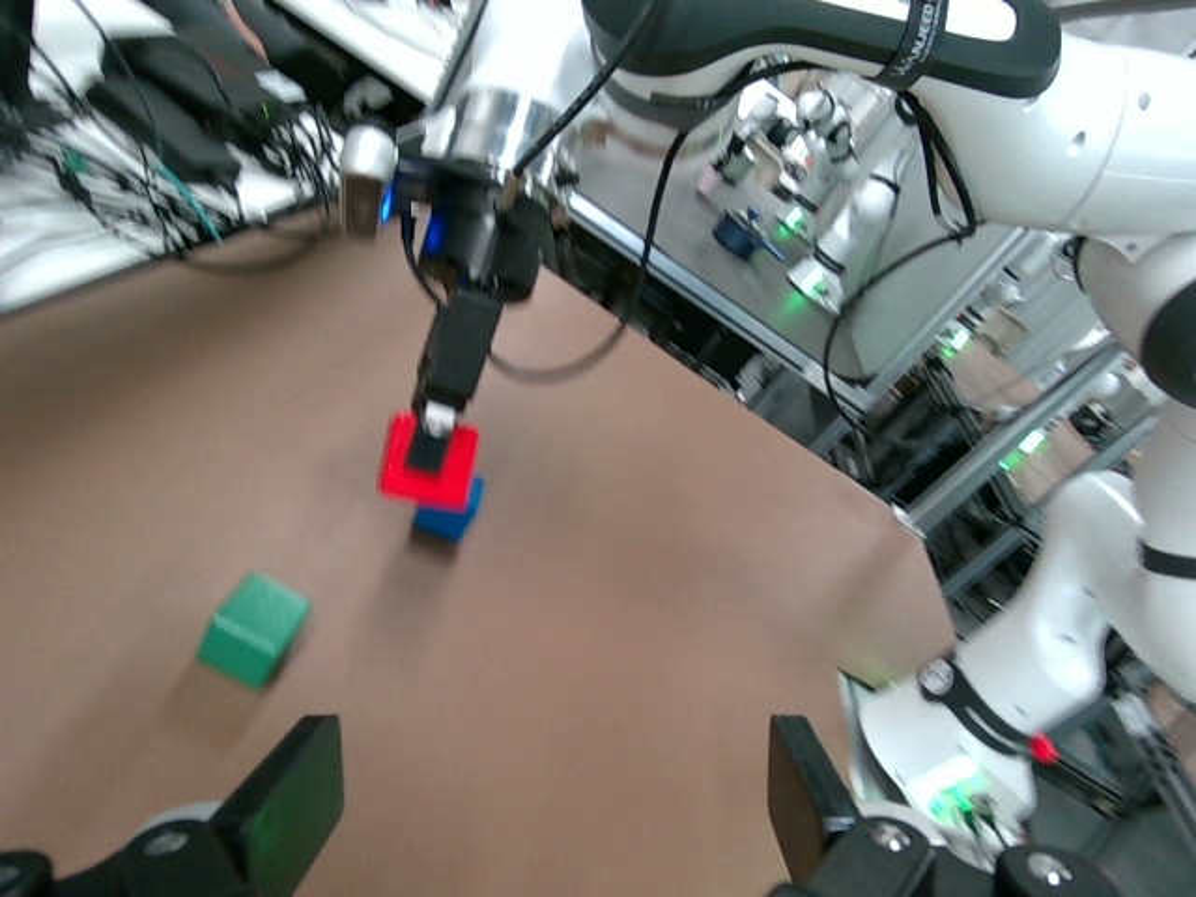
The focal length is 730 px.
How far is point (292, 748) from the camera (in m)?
0.13
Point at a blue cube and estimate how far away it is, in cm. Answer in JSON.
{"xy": [438, 522], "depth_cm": 71.8}
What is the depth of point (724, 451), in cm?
125.0
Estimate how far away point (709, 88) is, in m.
0.42
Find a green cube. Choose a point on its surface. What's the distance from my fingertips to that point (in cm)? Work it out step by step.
Where the fingertips would meet: at (558, 730), depth ≈ 16.4 cm
Green cube: at (255, 626), depth ≈ 50.2 cm
Ahead = object depth - fingertip depth = 50.2 - 16.4 = 33.8 cm
Right of the fingertips ≈ -23.3 cm
Down from the fingertips ≈ 5.6 cm
Distance = sqrt(ahead^2 + right^2 + down^2) = sqrt(33.8^2 + (-23.3)^2 + 5.6^2) = 41.4 cm
